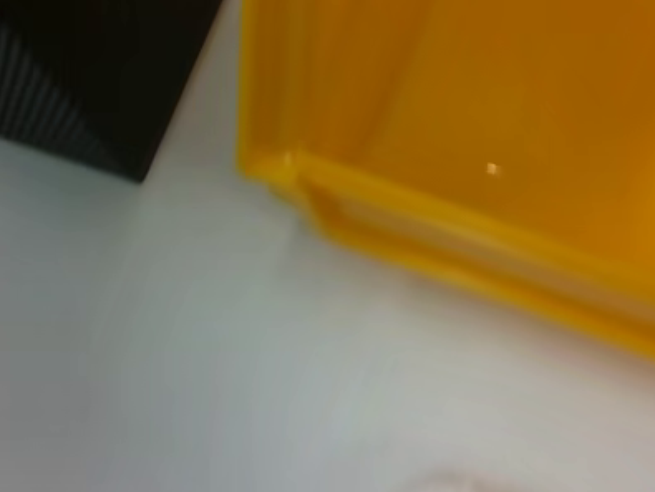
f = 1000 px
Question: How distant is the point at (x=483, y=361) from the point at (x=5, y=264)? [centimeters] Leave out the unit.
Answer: 13.9

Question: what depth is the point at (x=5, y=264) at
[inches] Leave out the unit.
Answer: 11.5

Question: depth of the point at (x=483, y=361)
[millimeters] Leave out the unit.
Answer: 267

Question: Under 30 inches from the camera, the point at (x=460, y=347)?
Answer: Yes

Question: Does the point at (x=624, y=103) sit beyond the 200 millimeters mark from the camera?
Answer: Yes

